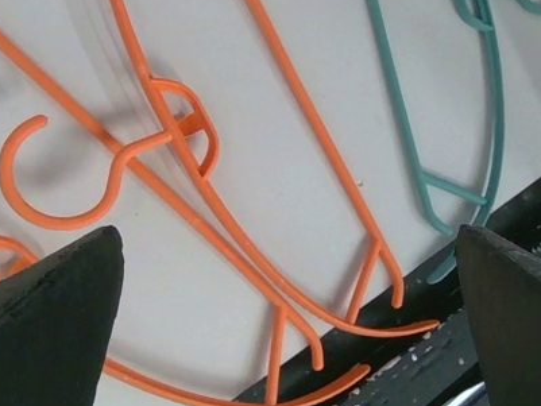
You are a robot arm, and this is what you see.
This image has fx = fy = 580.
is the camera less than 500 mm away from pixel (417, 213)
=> yes
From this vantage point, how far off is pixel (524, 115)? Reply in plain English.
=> From where the picture was taken, pixel (524, 115) is about 430 mm away.
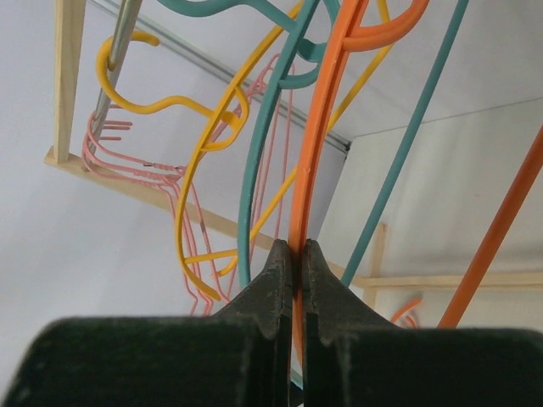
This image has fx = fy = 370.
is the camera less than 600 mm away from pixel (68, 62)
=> yes
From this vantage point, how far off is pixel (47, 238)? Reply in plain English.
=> From where the picture was taken, pixel (47, 238) is about 819 mm away.
